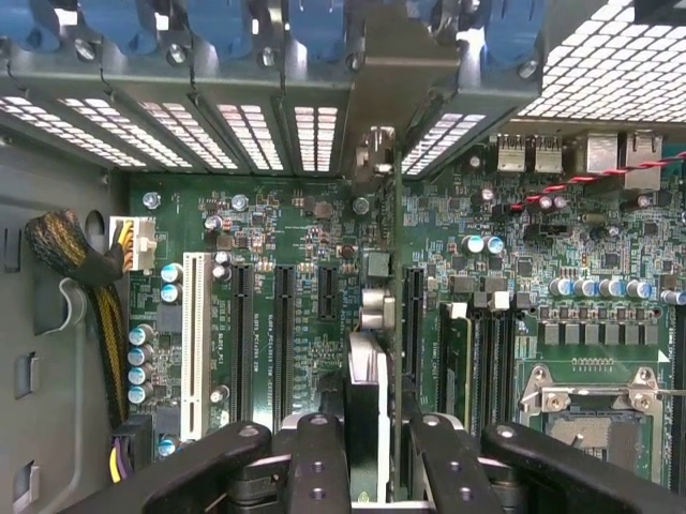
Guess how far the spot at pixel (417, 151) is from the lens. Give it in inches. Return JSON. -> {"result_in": 6.1}
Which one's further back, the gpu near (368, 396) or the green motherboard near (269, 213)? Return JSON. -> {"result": "green motherboard"}
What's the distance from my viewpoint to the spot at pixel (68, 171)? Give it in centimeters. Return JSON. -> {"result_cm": 16.3}
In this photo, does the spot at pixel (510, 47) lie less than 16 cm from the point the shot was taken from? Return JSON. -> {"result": true}
